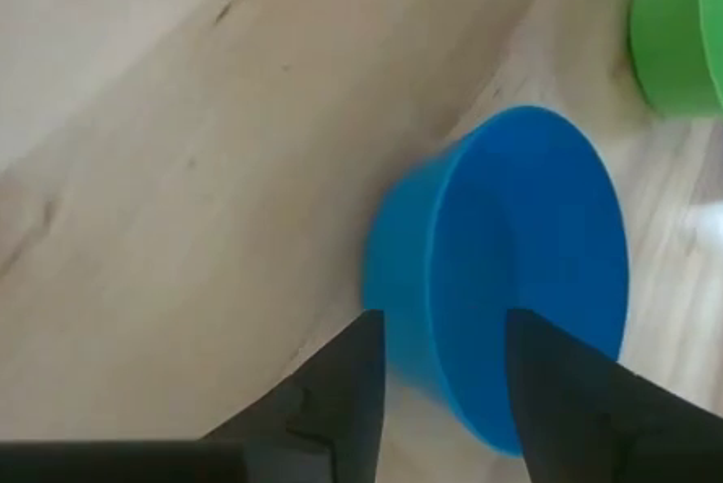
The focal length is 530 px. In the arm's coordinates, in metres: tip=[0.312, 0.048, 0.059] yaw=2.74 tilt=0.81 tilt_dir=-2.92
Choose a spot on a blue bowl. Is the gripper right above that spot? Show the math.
Blue bowl: at (494, 239)
Where the gripper would land: (280, 312)
Gap right in the picture ≈ 0.102 m
Gap up in the picture ≈ 0.028 m
Picture right, in the arm's axes = (cos(yaw), sin(yaw)) = (cos(2.74), sin(2.74)) = (-0.920, 0.391)
Picture up, in the arm's axes = (-sin(yaw), cos(yaw)) = (-0.391, -0.920)
Move = gap right × picture right + gap up × picture up = 0.102 × (-0.920, 0.391) + 0.028 × (-0.391, -0.920) = (-0.105, 0.014) m
Target = tip + move = (0.312, 0.048) + (-0.105, 0.014) = (0.207, 0.062) m
Distance to move = √((-0.105)² + 0.014²) = 0.106 m
Lined up (within 0.02 m)? 0.106 ≥ 0.02, so no
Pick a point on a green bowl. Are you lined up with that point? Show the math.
Green bowl: at (697, 44)
Where the gripper would land: (280, 312)
Gap right in the picture ≈ 0.230 m
Gap up in the picture ≈ 0.142 m
Picture right, in the arm's axes = (cos(yaw), sin(yaw)) = (cos(2.74), sin(2.74)) = (-0.920, 0.391)
Picture up, in the arm's axes = (-sin(yaw), cos(yaw)) = (-0.391, -0.920)
Move = gap right × picture right + gap up × picture up = 0.230 × (-0.920, 0.391) + 0.142 × (-0.391, -0.920) = (-0.267, -0.041) m
Target = tip + move = (0.312, 0.048) + (-0.267, -0.041) = (0.045, 0.007) m
Distance to move = √((-0.267)² + (-0.041)²) = 0.270 m
Lined up (within 0.02 m)? 0.270 ≥ 0.02, so no
